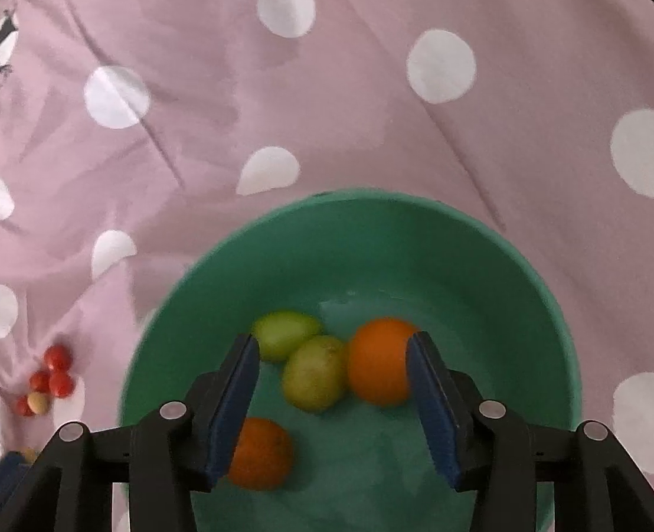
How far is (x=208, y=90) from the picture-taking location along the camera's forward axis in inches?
12.77

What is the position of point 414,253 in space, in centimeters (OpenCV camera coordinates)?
(4.6, -0.6, 18.8)

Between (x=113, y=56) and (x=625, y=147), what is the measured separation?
17.60 inches

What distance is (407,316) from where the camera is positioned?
0.209m

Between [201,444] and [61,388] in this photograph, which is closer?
[201,444]

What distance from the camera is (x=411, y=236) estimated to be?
0.181 meters

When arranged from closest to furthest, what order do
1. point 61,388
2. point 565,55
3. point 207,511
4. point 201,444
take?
point 201,444 → point 207,511 → point 565,55 → point 61,388

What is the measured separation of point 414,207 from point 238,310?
122mm

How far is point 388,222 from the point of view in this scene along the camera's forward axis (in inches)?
7.23

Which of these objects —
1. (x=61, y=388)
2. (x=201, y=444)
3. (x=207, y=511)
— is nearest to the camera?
(x=201, y=444)

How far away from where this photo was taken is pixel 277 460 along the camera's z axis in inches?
6.55

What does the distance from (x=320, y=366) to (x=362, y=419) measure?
4.2 cm

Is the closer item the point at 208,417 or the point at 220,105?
the point at 208,417

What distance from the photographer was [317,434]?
19.7 centimetres

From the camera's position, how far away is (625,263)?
0.187 m

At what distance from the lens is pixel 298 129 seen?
0.345m

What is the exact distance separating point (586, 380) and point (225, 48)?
16.20 inches

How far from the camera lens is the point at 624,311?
0.178 metres

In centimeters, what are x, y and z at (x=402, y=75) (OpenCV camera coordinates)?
(6.9, -17.3, 29.4)

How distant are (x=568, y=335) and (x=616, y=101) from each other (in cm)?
21.9

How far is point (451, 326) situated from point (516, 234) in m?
0.103

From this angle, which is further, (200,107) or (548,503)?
(200,107)

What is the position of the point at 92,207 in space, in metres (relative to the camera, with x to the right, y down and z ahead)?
(-0.260, -0.061, 0.339)
